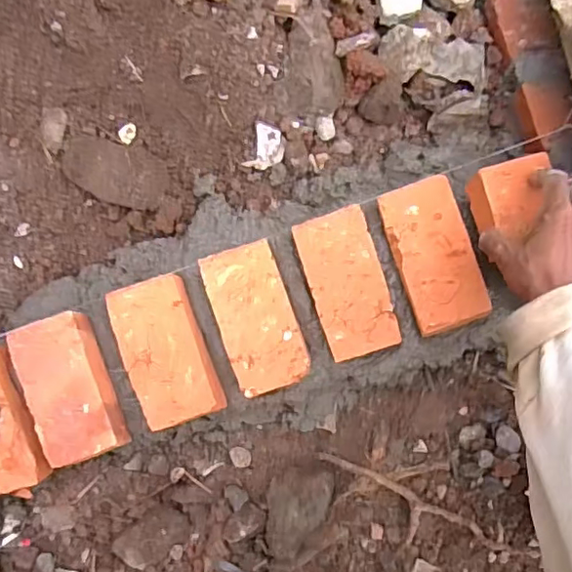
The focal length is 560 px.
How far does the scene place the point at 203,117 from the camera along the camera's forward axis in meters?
0.629

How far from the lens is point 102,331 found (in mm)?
657

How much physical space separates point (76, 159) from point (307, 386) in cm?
33.4

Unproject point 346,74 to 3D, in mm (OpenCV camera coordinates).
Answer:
(67, -216, 634)

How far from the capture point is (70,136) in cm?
63.2

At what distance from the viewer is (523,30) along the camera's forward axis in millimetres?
621

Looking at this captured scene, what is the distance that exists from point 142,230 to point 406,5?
1.214 feet

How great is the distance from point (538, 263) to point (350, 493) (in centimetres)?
31.8

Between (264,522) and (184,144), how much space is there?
425 millimetres

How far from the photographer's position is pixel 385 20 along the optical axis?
63.5 centimetres

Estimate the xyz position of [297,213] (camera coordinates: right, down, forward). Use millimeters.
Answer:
(15, -75, 649)

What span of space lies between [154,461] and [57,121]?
0.376 metres

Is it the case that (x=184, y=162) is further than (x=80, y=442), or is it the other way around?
(x=184, y=162)

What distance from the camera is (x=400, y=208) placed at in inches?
23.88

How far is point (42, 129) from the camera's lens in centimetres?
62.4

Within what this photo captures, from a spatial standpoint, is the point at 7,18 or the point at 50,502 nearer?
the point at 7,18

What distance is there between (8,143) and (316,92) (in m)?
0.316

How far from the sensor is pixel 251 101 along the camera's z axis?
0.616 m

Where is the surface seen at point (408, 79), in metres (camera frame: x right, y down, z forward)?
(0.134, -0.214, 0.635)

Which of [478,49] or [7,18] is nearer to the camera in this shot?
[7,18]

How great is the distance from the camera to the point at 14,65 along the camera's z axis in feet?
1.971
